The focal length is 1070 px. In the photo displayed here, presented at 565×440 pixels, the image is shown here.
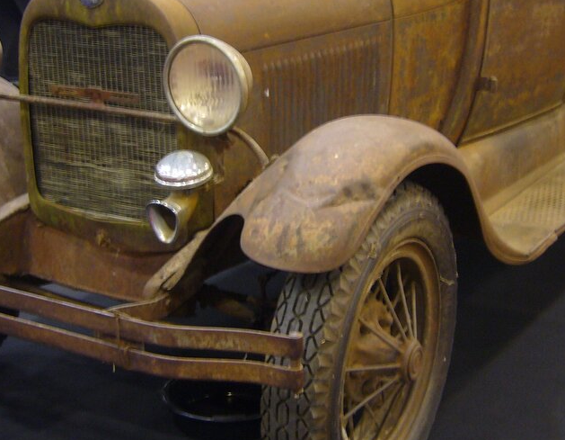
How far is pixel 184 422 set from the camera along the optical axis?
10.1 ft

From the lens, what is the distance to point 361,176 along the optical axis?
2443mm

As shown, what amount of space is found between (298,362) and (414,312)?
0.66 meters

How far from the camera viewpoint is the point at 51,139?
2879 mm

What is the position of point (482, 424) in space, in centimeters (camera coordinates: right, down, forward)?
(59, 60, 318)

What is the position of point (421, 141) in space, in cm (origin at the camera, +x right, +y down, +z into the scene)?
(34, -19, 263)

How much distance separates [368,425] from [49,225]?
1018mm

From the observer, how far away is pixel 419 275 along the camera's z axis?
9.28ft

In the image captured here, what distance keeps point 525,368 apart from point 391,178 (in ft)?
4.26

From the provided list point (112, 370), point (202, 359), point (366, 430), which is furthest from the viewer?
point (112, 370)

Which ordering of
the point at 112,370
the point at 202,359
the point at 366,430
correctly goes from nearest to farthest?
the point at 202,359, the point at 366,430, the point at 112,370

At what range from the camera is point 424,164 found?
2.65 metres

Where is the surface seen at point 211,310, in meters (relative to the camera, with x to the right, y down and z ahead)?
(-0.25, 0.32, 3.83)

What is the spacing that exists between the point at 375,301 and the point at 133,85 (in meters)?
0.81

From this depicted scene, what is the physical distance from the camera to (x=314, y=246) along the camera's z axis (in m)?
2.35

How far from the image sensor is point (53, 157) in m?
2.89

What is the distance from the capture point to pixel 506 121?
12.5 ft

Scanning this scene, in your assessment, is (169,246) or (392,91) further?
(392,91)

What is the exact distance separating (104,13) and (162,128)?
0.32 meters

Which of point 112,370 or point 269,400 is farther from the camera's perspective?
point 112,370

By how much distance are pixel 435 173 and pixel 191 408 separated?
0.97 meters

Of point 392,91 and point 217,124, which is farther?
point 392,91

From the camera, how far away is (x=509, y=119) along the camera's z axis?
12.5ft
